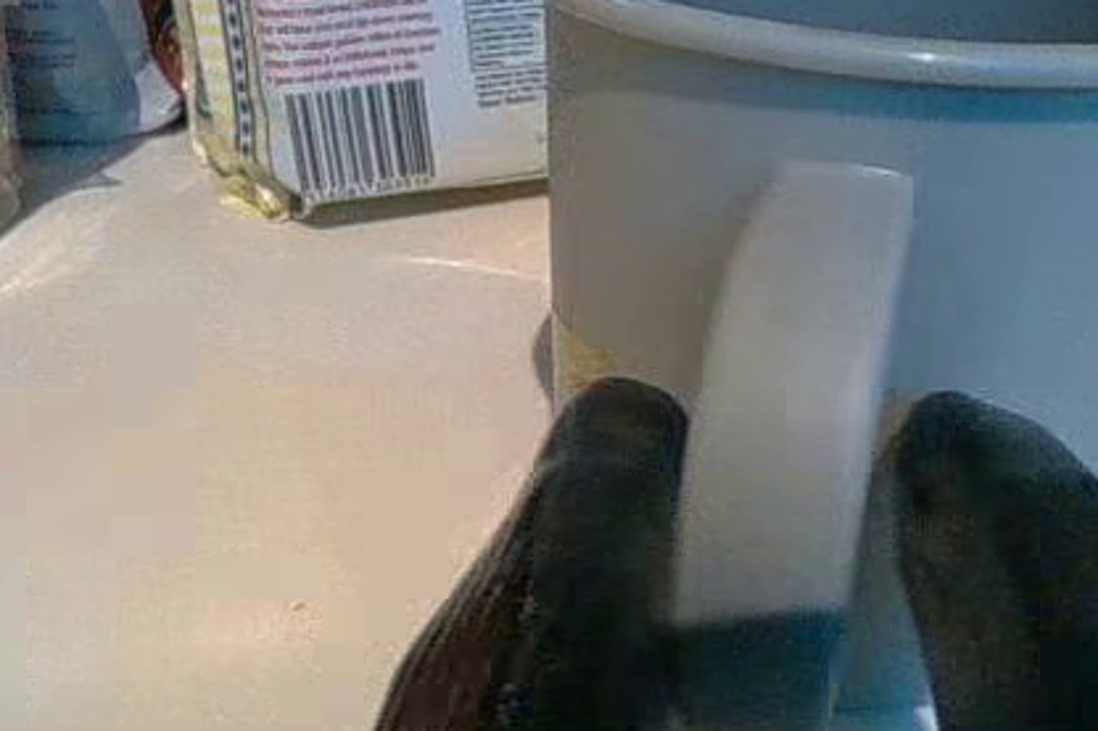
Hit the thick pale handle from its right side, as seen in the image: would it move toward the picture's middle?
Answer: yes
Compared with the mug, does the thick pale handle have more room between it and the photo's bottom edge?
Answer: no
If this photo were rotated 180 degrees, which would then sit nearer the top edge, the thick pale handle or the mug?
Answer: the thick pale handle
